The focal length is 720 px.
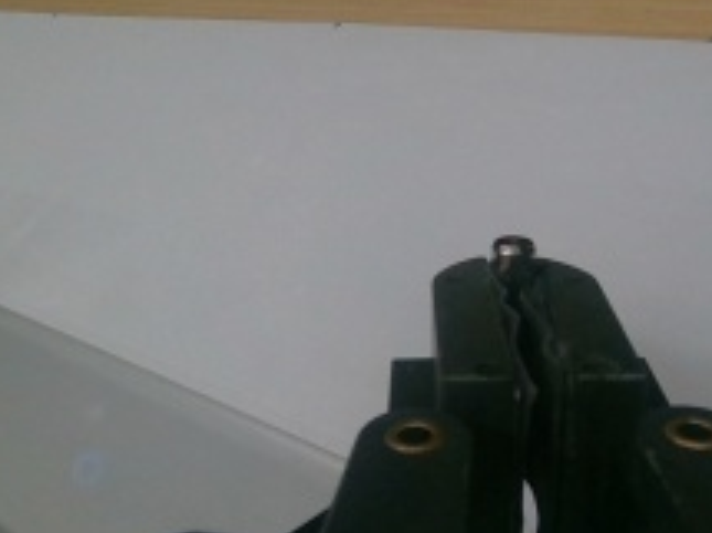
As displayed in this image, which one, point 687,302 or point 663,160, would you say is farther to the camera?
point 663,160

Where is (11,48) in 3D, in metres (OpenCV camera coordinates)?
(-0.174, -0.112, 0.394)

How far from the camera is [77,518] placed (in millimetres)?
175

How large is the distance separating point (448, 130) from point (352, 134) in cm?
3.3

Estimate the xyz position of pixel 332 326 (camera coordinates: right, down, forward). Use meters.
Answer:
(-0.005, 0.015, 0.185)

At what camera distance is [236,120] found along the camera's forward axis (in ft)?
0.877

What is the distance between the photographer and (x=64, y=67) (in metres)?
0.354

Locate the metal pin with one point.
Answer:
[508,249]

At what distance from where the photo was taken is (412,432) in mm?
72

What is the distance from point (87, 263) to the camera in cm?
24.3

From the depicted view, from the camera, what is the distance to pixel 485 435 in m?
0.075

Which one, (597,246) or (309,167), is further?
(309,167)

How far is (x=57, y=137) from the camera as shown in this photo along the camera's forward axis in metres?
0.309

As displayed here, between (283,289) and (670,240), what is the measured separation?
10.2cm

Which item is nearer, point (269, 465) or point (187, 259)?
point (269, 465)

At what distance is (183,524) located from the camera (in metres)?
0.163

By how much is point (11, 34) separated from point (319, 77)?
227 millimetres
